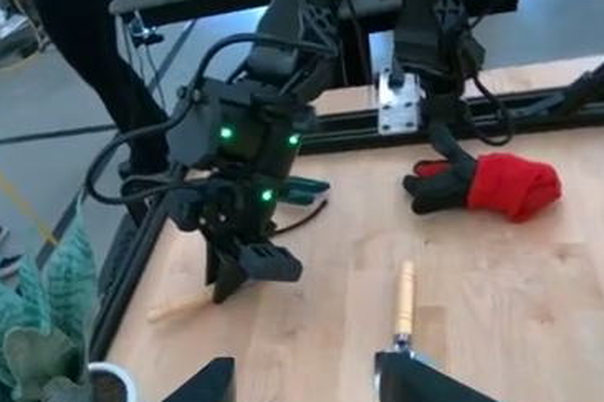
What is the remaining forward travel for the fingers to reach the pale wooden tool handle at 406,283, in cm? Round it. 40 centimeters.
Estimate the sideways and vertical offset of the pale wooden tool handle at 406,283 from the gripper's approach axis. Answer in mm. 140 millimeters to the right / 130 millimeters down.
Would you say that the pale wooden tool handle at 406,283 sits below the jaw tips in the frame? No.
